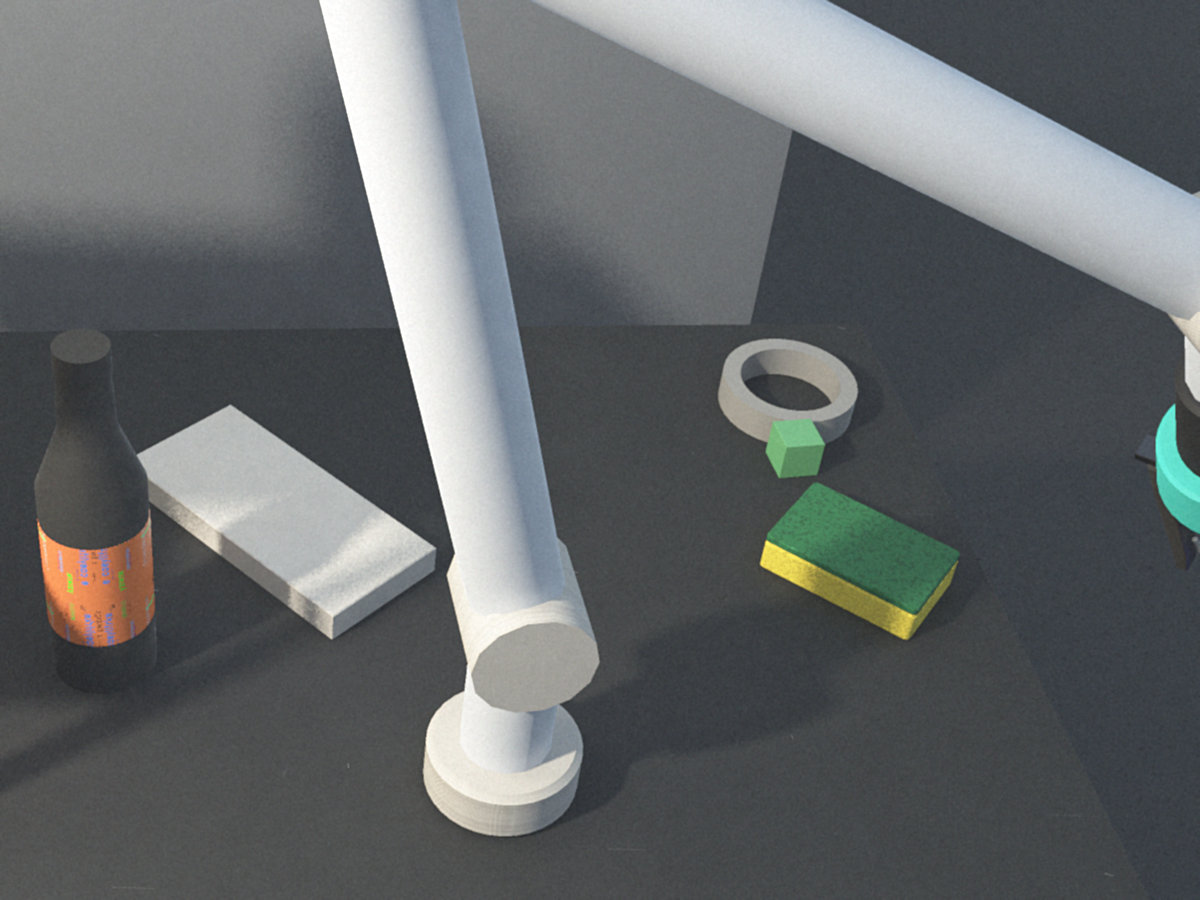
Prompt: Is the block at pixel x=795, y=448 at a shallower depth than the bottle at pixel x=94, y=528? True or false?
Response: False

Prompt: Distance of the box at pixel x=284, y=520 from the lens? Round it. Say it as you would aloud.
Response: One hundred thirteen centimetres

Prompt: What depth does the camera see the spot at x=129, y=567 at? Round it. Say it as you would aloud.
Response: Ninety-seven centimetres

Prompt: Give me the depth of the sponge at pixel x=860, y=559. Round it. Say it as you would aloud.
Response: One hundred fifteen centimetres

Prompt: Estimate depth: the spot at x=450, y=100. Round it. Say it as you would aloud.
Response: Seventy centimetres

